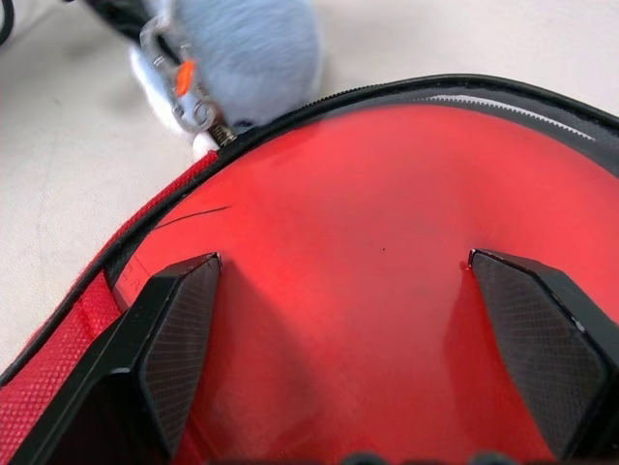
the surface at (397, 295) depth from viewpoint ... 0.099 meters
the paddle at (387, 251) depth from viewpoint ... 0.105 meters
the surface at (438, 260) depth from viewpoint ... 0.104 meters
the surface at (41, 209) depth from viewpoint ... 0.138 meters
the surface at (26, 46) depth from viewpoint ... 0.184 meters
